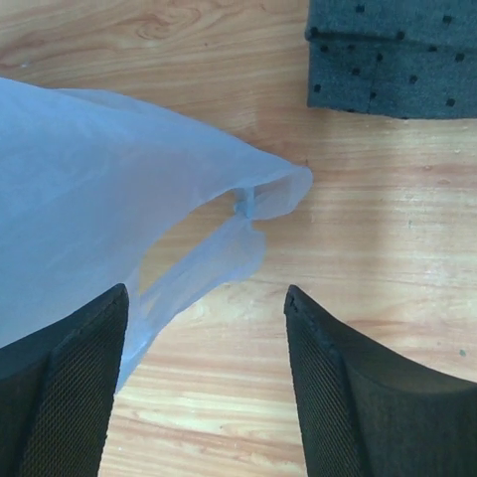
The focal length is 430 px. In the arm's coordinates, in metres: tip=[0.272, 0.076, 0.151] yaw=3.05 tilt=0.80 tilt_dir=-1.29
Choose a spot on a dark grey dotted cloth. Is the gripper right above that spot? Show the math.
Dark grey dotted cloth: pixel (414, 59)
Where the gripper would land: (288, 240)
Error right in the image ≈ 0.068 m
Error up in the image ≈ 0.101 m
Image right, in the arm's axes = (cos(yaw), sin(yaw)) = (cos(3.05), sin(3.05)) = (-0.996, 0.091)
Image up, in the arm's axes = (-sin(yaw), cos(yaw)) = (-0.091, -0.996)
Move = error right * image right + error up * image up = 0.068 * (-0.996, 0.091) + 0.101 * (-0.091, -0.996) = (-0.077, -0.094) m
New position = tip + move = (0.272, 0.076) + (-0.077, -0.094) = (0.195, -0.018) m
Distance to move = sqrt((-0.077)^2 + (-0.094)^2) = 0.122 m
Lined up (within 0.02 m)? 0.122 >= 0.02, so no
